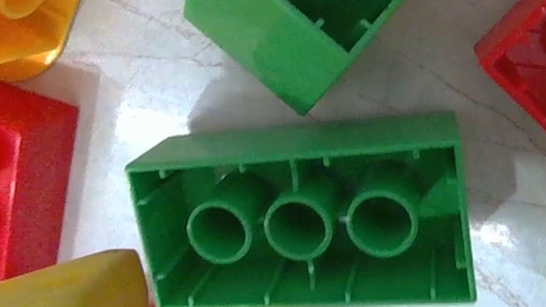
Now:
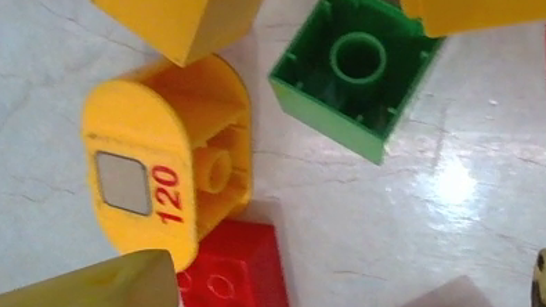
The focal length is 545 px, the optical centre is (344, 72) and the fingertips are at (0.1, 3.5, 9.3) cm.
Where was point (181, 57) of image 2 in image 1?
out of view
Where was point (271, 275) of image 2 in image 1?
[50, 175]
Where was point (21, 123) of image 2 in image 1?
out of view
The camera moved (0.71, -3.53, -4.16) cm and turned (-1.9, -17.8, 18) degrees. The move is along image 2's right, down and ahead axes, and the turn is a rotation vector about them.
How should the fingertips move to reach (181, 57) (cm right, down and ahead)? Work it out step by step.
In image 1: out of view, so can't triangulate
Estimated depth ≈ 13.5 cm
Right of the camera = (x − centre x) × depth ÷ focal length = (181 − 344) × 13.5 ÷ 545 = -4.0 cm
Down from the camera = (y − centre y) × depth ÷ focal length = (57 − 72) × 13.5 ÷ 545 = -0.4 cm
From the fingertips = (right, down, depth) − fingertips = (-4.0, -0.4, 13.5) − (0.1, 3.5, 9.3) = (-4.1, -3.9, 4.2) cm
Is that point where the fingertips would close? no
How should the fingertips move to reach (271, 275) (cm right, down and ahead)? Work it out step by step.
In image 1: (50, 175)
Lens distortion: small
With the camera's turn undone = (50, 175) rotated by (1.9, 17.8, -18) degrees = (279, 200)
Parallax in y = 200 − 275 = -75 px
Pixels from centre = 200 − 72 = 128 px
Depth = (focal length × move down − pixels from centre × move ahead) ÷ parallax = (545 × (-3.53) − 128 × (-4.16)) ÷ (-75) = (-1923.85 − (-532.48)) ÷ (-75) = -1391.37 ÷ (-75) = 18.6 cm
Right of the camera = (x − centre x) × depth ÷ focal length = (271 − 344) × 18.6 ÷ 545 = -2.5 cm
Down from the camera = (y − centre y) × depth ÷ focal length = (275 − 72) × 18.6 ÷ 545 = 6.9 cm
From the fingertips = (right, down, depth) − fingertips = (-2.5, 6.9, 18.6) − (0.1, 3.5, 9.3) = (-2.6, 3.4, 9.3) cm
Is that point where the fingertips would close? no
